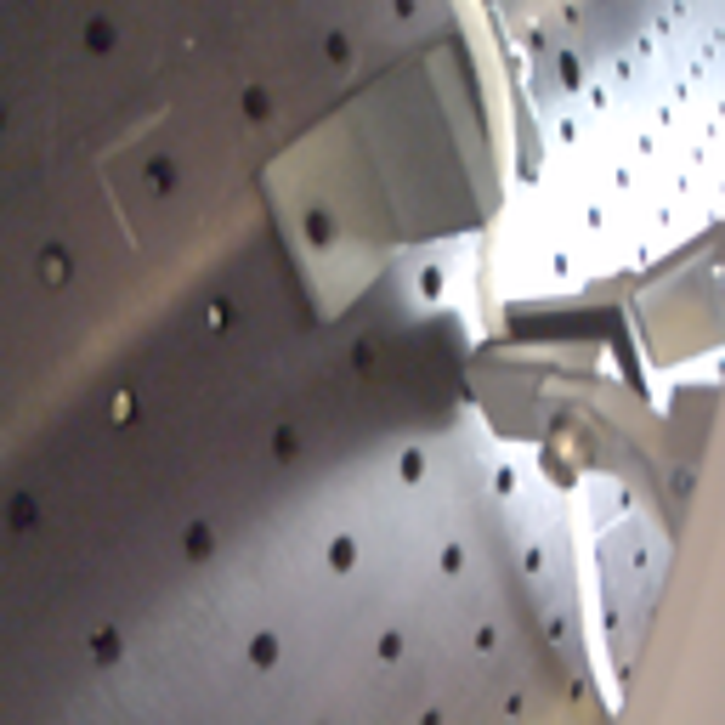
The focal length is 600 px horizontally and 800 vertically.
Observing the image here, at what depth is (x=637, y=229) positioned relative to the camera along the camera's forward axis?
0.208 metres

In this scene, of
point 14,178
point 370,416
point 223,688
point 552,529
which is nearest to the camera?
point 14,178

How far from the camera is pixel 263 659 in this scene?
127 mm

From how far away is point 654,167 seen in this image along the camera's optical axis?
217mm

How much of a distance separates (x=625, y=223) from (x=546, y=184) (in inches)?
1.90

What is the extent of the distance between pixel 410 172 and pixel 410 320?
2.9 centimetres

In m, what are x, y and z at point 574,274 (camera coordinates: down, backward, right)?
(-0.022, -0.184, 0.067)

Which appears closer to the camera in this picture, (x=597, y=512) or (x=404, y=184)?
(x=404, y=184)

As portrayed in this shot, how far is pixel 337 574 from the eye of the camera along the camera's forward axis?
0.133m

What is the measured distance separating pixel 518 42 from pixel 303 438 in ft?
0.372

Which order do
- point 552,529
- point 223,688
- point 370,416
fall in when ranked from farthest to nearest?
point 552,529, point 370,416, point 223,688

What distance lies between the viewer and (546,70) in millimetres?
177

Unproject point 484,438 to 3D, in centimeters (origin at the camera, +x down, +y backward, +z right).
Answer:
(1.5, -16.0, 3.2)

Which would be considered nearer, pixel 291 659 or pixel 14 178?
pixel 14 178

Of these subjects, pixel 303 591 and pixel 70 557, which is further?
pixel 303 591

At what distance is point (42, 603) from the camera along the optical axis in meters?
0.096

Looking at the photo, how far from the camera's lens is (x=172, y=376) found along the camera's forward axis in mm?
111

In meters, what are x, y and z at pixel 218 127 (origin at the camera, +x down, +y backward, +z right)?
(-0.037, -0.116, -0.031)

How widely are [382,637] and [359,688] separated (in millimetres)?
15

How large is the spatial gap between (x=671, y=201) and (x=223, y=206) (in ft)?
0.635

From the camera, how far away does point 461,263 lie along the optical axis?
154 mm

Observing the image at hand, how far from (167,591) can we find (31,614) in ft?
0.090

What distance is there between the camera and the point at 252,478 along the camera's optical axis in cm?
12.1
